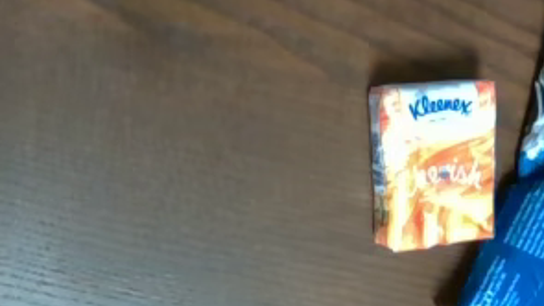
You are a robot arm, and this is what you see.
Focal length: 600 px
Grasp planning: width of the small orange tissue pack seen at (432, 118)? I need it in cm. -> 6 cm
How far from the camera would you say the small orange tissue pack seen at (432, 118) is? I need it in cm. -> 26 cm
